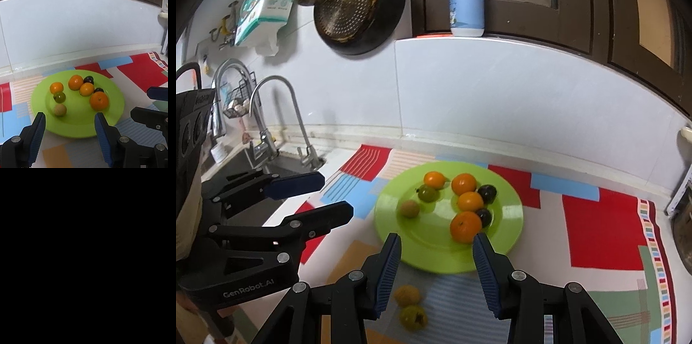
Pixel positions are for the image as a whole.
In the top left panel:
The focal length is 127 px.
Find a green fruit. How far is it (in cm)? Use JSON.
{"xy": [59, 97], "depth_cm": 28.6}
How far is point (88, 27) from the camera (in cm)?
35.9
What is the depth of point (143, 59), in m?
0.468
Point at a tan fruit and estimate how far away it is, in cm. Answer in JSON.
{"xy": [60, 110], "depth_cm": 25.6}
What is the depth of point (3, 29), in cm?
27.1
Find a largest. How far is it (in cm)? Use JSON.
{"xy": [99, 101], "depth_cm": 25.7}
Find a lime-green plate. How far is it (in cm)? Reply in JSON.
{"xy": [82, 126], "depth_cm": 23.7}
